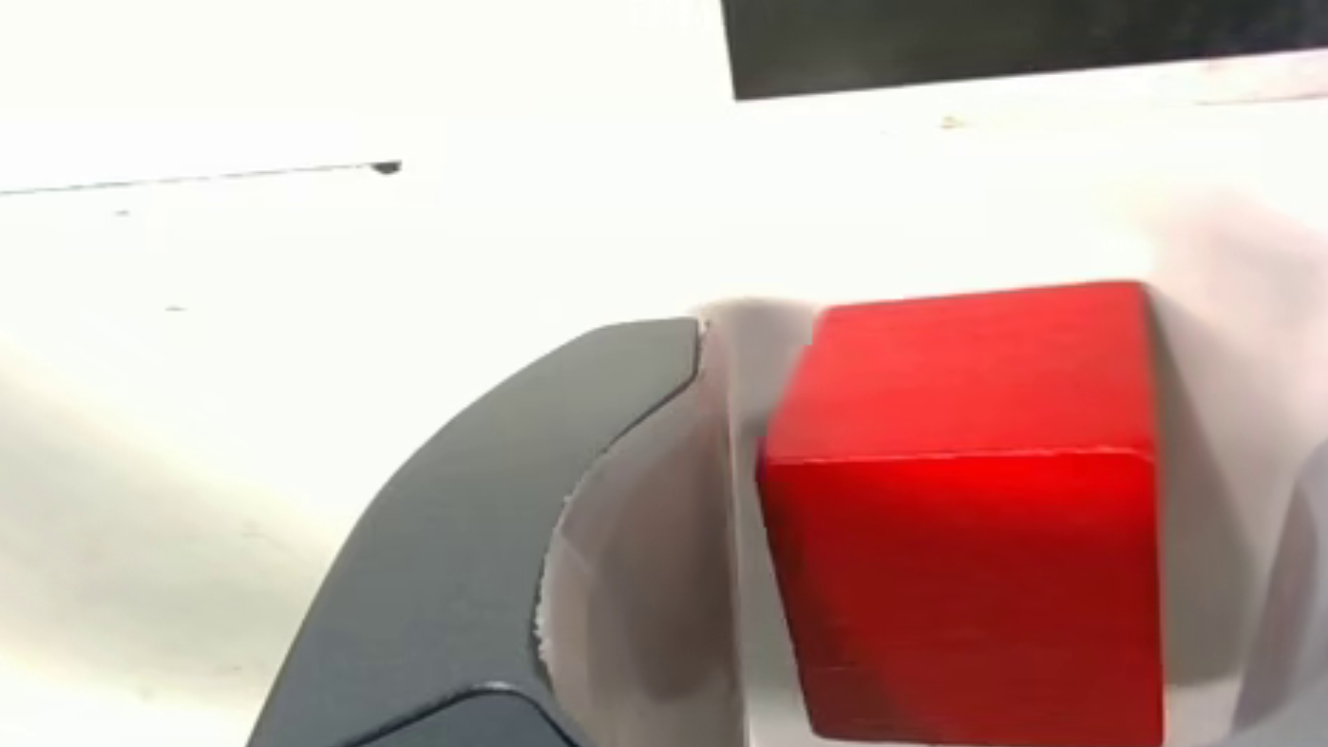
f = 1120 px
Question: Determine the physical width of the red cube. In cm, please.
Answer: 3.9

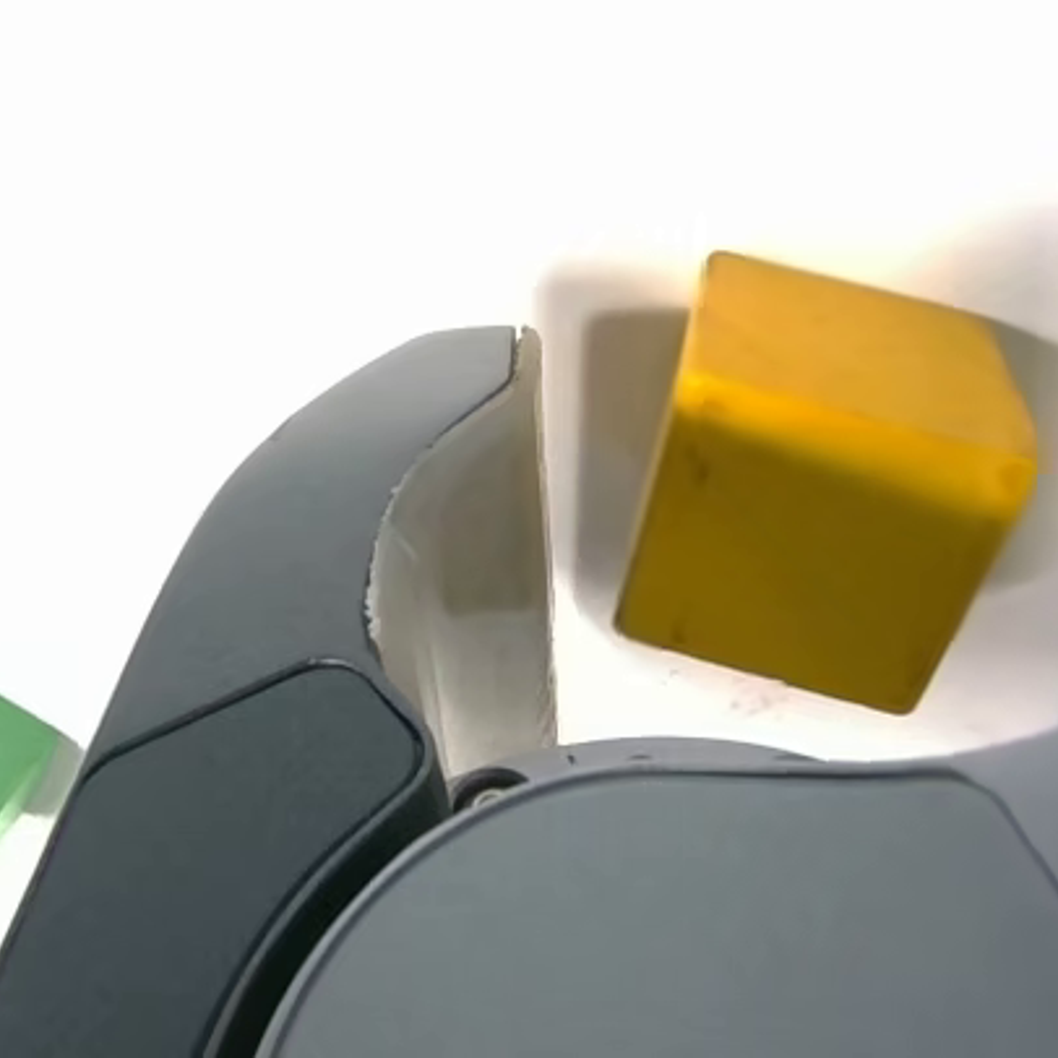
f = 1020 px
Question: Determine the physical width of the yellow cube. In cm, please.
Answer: 3.9

